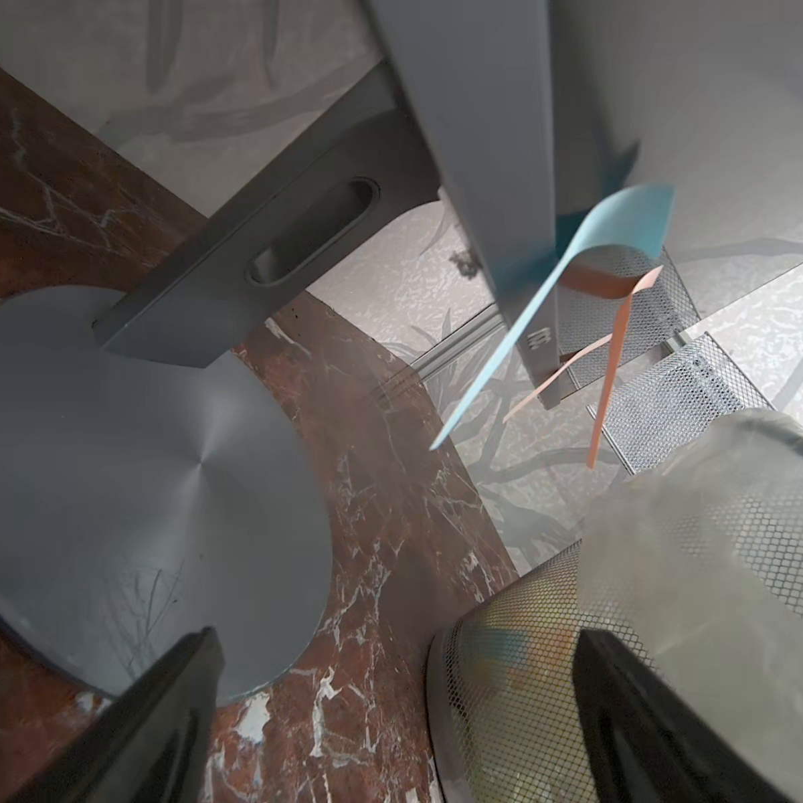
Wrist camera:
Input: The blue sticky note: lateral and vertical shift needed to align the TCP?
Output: 5.1 cm right and 7.6 cm up, roughly.
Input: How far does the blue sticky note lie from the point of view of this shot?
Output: It's roughly 9.9 cm from the lens.
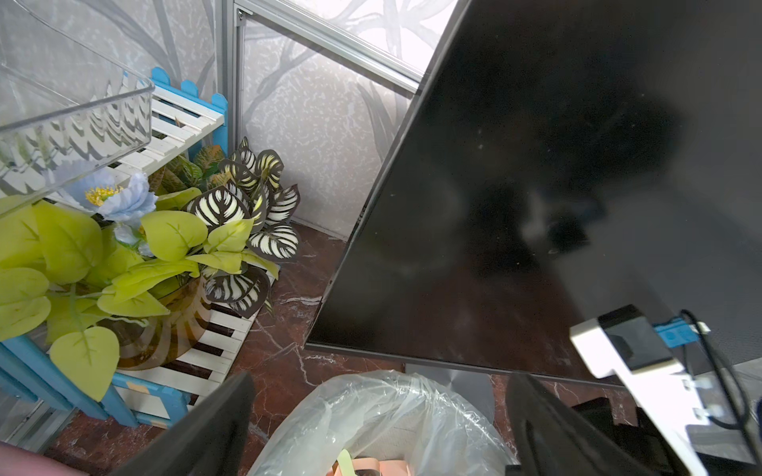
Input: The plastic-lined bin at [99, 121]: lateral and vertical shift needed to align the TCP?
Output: 19.1 cm left and 7.2 cm up, roughly.
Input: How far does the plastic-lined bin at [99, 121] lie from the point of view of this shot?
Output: It's roughly 18.2 cm from the lens.
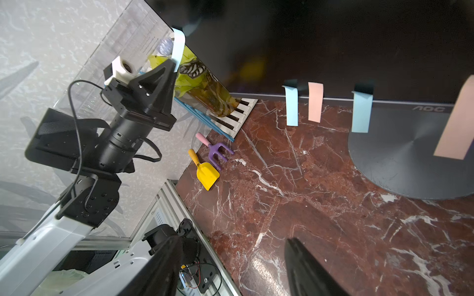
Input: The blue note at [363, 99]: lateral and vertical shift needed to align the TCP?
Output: 16.6 cm right and 4.6 cm up, roughly.
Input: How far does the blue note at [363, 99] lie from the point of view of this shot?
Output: It's roughly 21.2 cm from the lens.
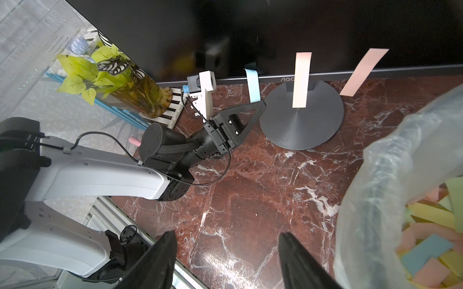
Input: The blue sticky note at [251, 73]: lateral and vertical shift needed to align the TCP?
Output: 4.1 cm right and 6.6 cm up, roughly.
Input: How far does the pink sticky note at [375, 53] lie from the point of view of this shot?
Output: It's roughly 20.0 cm from the lens.
